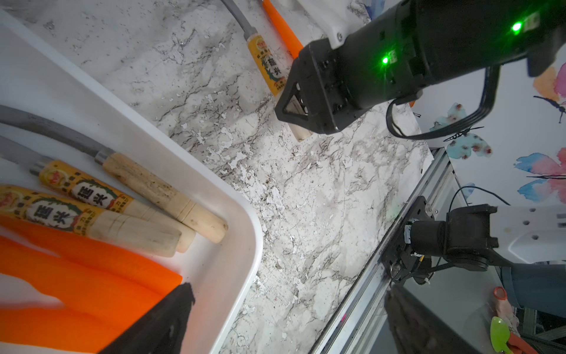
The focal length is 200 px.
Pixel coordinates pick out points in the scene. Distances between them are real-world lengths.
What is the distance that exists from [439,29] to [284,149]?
221mm

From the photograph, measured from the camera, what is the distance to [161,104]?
229 millimetres

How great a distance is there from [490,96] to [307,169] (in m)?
0.221

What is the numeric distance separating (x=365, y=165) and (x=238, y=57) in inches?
11.41

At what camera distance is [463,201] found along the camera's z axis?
0.585m

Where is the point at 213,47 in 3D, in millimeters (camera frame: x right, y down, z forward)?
(-97, -170, 271)

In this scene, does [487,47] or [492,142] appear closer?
[487,47]

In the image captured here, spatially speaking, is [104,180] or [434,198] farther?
[434,198]

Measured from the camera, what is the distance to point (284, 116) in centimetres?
21.9

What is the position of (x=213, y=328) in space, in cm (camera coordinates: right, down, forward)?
(-6.1, 12.0, 17.0)

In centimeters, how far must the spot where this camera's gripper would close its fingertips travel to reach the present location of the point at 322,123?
12.5

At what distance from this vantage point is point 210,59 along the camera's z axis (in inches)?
10.48

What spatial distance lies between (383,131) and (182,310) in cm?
47.2

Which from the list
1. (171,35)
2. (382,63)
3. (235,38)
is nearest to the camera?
(382,63)

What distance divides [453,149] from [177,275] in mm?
717

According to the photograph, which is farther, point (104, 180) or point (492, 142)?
point (492, 142)

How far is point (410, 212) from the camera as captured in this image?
434mm

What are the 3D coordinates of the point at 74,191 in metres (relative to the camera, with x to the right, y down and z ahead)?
(-0.178, 0.009, 0.167)

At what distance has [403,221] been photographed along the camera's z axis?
16.54 inches

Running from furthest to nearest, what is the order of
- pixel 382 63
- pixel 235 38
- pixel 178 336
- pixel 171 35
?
pixel 235 38 > pixel 171 35 > pixel 382 63 > pixel 178 336

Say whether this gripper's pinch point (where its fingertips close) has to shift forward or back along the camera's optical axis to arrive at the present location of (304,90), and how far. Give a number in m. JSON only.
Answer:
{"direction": "forward", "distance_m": 0.068}

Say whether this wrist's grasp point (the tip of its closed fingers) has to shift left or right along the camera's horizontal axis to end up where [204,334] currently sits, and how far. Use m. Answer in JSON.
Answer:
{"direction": "left", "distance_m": 0.070}

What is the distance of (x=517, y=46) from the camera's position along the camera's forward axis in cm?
8.9

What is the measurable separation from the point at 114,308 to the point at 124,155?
12.7 centimetres

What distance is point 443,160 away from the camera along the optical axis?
1.844 ft

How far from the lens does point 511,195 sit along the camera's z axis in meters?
0.523

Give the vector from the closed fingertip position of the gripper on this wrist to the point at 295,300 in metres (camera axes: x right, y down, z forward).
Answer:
(0.014, 0.108, 0.183)
